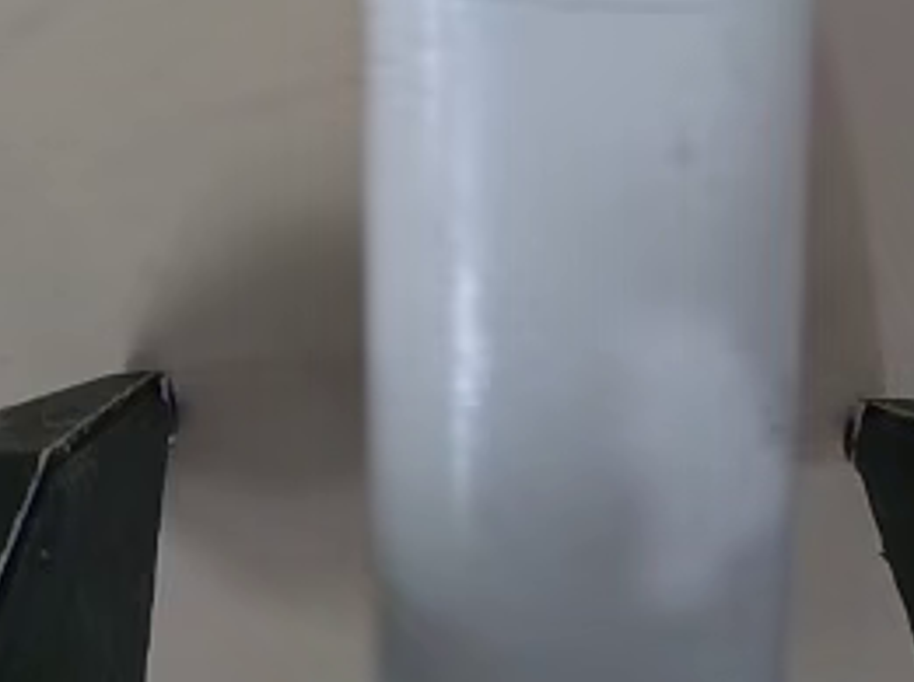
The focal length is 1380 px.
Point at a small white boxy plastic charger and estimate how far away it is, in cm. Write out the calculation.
Position in the image: (593, 309)
Opposite edges: (365, 328), (802, 325)
Size in pixels = √((802 - 365)² + (328 - 325)²) = 437 px
Real size ≈ 2.7 cm
Distance from the camera = focal length · real size / size in pixels = 1380 · 2.7 / 437 = 8.5 cm
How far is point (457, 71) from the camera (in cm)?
8.1
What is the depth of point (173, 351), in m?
0.106
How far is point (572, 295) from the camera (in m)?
0.082
